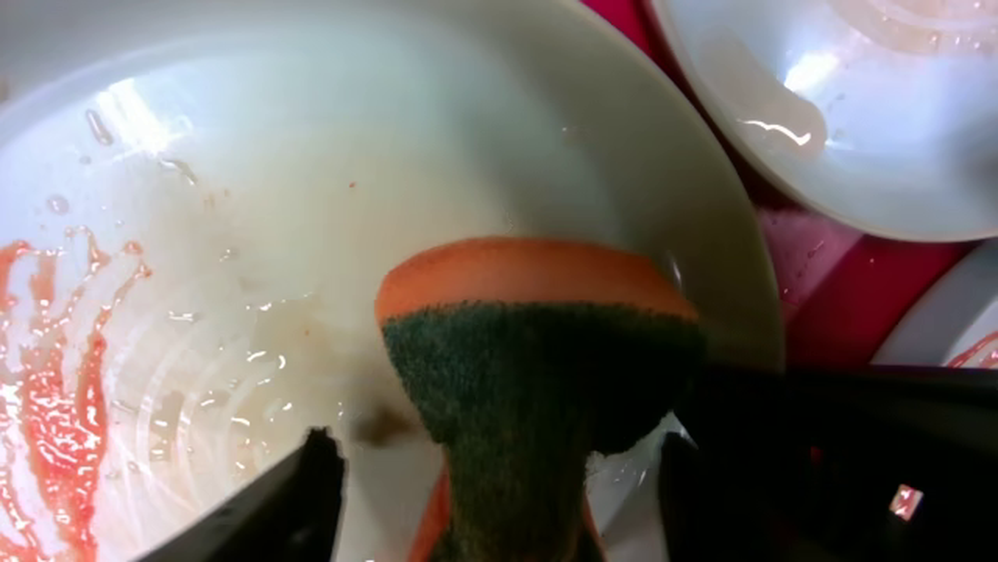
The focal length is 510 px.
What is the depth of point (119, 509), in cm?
10.2
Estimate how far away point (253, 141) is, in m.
0.087
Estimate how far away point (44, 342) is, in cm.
8.9
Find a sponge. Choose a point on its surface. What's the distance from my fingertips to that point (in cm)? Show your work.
Where the fingertips would meet: pixel (494, 461), depth ≈ 9.5 cm
Sponge: pixel (541, 334), depth ≈ 7.3 cm
Ahead = object depth − fingertip depth = 7.3 − 9.5 = -2.2 cm
Right of the fingertips ≈ 0.7 cm
Down from the fingertips ≈ -2.6 cm
Straight-line distance = √(ahead² + right² + down²) = √((-2.2)² + 0.7² + (-2.6)²) = 3.5 cm
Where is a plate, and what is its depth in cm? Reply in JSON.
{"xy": [258, 142], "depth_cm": 8.7}
